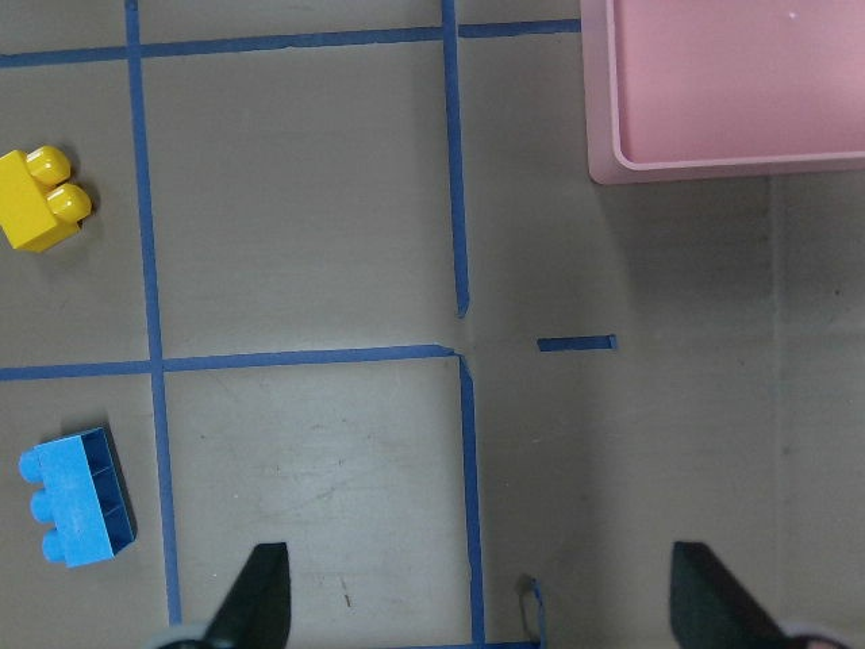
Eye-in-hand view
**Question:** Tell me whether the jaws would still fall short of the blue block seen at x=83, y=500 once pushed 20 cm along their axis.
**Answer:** yep

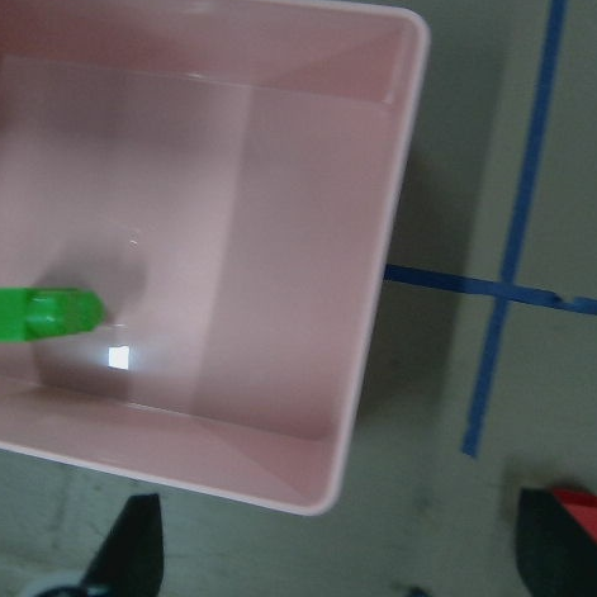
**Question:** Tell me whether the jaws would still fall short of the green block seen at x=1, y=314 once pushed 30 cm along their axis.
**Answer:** nope

